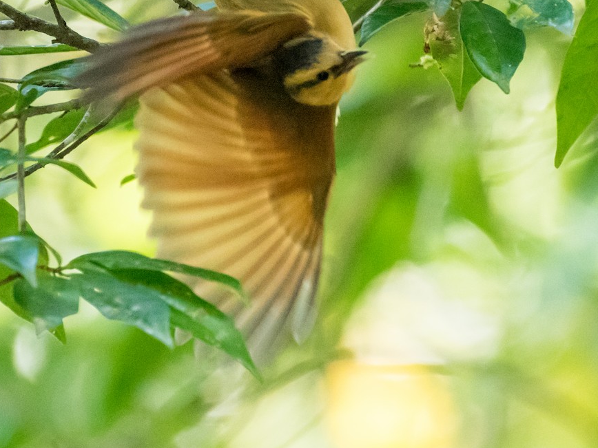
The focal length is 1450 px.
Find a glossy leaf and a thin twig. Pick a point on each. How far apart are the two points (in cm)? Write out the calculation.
Glossy leaf: at (150, 265), depth ≈ 49.5 cm
Thin twig: at (30, 20), depth ≈ 57.2 cm
Offset across the image ≈ 10.2 cm
Depth offset = 57.2 - 49.5 = 7.7 cm
Total distance = √(offset across the image² + depth offset²) = √(10.2² + 7.7²) = 12.8 cm
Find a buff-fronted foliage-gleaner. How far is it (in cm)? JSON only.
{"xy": [238, 121], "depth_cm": 61.9}
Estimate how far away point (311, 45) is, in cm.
62.4
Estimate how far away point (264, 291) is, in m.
0.617
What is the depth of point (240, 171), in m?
0.630
